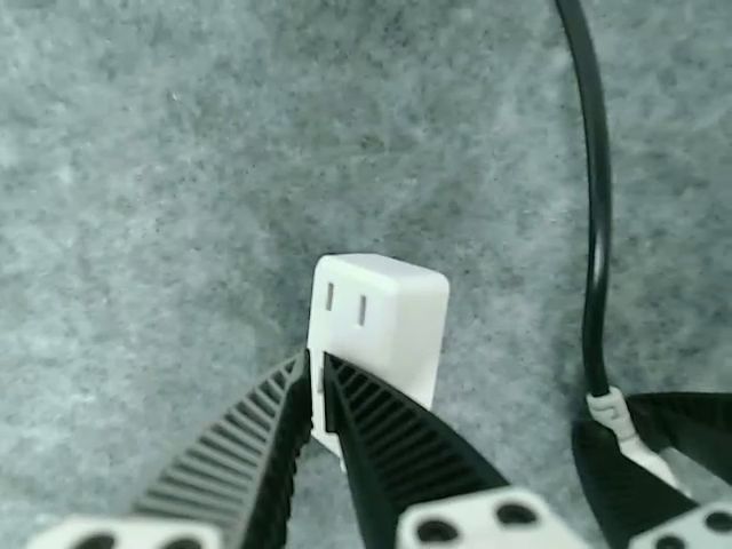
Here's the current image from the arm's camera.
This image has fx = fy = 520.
Is distance camera to pixel (442, 221) smaller than 300 millimetres? Return a boolean.
True
Find the depth of pixel (332, 514). Reply in plain English.
About 150 millimetres.
Who's closer to the camera, pixel (508, 238) or the socket located at (383, 315)? Reply in plain English.
Should be the socket located at (383, 315).
Quick one: pixel (270, 137) or pixel (392, 388), which is farther out from the camera? Reply in plain English.
The more distant is pixel (270, 137).
Estimate depth: pixel (549, 245). Reply in plain English.
It's about 145 millimetres away.
i need the depth for pixel (356, 329)
Reply in plain English.
Around 115 millimetres.
